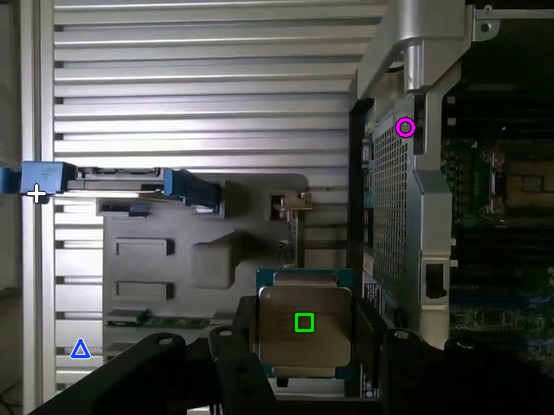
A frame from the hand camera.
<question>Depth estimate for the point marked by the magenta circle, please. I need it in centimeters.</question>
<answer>20.7 centimeters</answer>
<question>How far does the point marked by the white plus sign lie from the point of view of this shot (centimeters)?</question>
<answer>20.9 centimeters</answer>
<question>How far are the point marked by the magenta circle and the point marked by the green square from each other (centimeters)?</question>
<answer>13.6 centimeters</answer>
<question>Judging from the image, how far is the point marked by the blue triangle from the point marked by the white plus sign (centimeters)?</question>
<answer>24.2 centimeters</answer>
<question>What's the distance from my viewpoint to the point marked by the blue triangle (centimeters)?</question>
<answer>37.4 centimeters</answer>
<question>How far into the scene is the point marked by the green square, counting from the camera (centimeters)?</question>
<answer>13.8 centimeters</answer>
